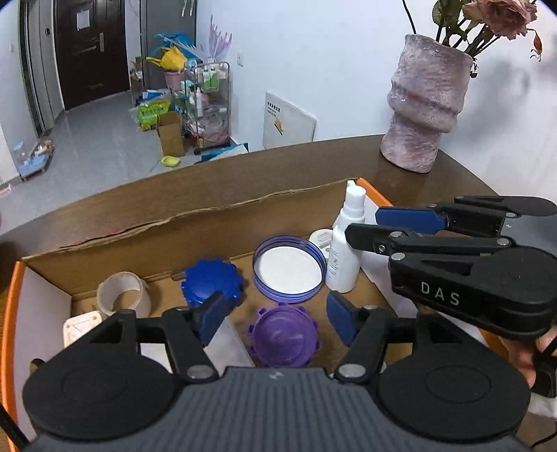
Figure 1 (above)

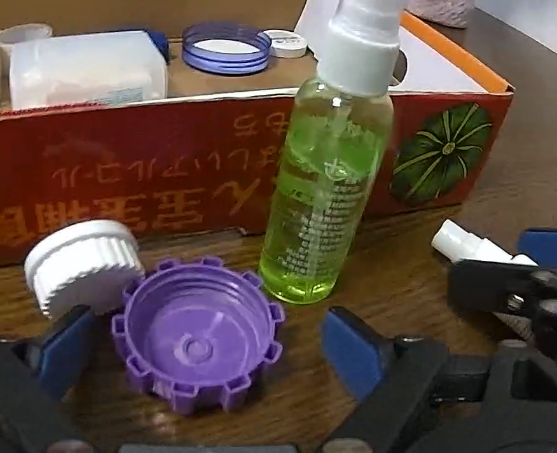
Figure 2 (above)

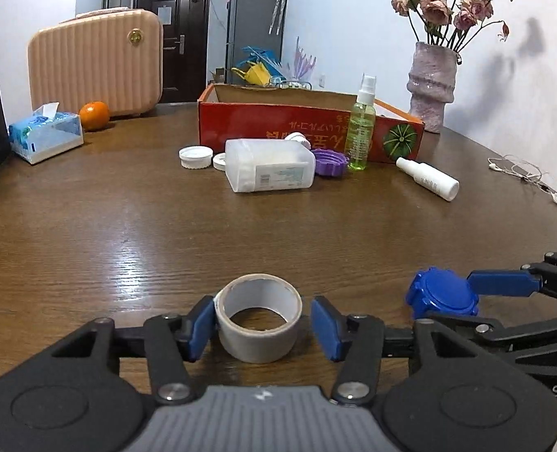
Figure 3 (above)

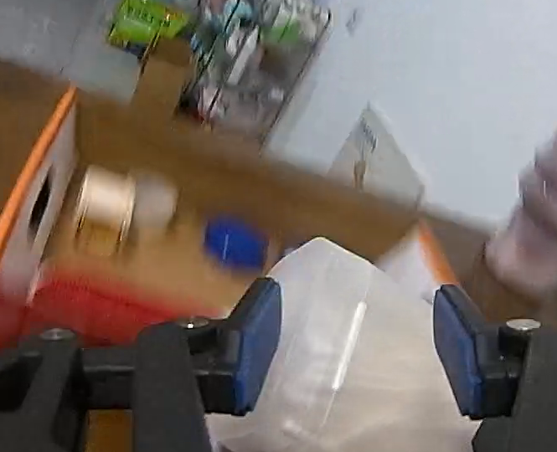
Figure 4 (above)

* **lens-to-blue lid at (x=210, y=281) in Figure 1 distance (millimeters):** 208
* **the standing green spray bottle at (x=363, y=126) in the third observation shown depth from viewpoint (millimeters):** 364
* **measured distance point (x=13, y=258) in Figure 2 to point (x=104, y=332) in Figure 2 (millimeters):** 50
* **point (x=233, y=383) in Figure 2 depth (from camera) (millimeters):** 136
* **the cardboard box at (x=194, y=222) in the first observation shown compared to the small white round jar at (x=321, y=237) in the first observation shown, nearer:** cardboard box
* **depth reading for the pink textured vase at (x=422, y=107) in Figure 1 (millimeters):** 331
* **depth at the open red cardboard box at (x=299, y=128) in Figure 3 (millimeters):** 393
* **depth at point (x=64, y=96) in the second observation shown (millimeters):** 215
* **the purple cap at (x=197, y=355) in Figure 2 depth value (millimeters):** 149
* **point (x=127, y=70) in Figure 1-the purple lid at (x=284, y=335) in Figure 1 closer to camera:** purple lid at (x=284, y=335) in Figure 1
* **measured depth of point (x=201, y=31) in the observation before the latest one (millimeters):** 3924
